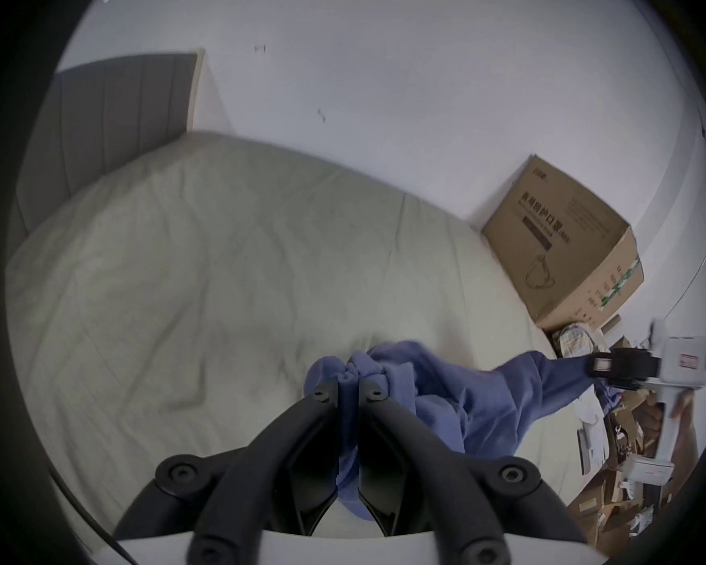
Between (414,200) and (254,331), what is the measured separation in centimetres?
81.8

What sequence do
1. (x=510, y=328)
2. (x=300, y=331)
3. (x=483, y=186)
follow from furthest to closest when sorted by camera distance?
(x=483, y=186)
(x=510, y=328)
(x=300, y=331)

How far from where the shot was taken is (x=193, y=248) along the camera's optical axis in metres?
0.321

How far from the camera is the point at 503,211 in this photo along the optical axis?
3.016 feet

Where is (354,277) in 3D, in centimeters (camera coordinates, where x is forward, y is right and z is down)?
(42.6, 0.2, -1.0)

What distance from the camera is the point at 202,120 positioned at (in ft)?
2.271

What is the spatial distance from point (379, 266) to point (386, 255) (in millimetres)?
54

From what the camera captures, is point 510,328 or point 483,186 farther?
point 483,186

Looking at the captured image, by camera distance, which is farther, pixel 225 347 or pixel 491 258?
pixel 491 258

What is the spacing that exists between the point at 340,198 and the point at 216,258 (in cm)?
41.3

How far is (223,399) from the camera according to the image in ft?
0.683

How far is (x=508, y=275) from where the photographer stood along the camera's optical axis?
2.665 ft

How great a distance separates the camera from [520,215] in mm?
810

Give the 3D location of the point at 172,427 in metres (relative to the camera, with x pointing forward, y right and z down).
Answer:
(0.159, -0.191, 0.155)

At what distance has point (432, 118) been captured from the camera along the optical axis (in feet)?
2.352

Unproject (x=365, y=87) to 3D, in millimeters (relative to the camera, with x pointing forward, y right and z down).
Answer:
(648, 52, -727)

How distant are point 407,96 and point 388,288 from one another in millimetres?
760

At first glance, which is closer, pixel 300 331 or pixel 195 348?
pixel 195 348

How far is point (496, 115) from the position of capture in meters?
0.655

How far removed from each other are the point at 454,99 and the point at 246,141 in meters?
0.842

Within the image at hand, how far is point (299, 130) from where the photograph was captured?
773mm

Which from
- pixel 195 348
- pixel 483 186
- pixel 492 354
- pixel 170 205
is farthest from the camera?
pixel 483 186

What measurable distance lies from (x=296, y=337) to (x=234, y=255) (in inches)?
6.91
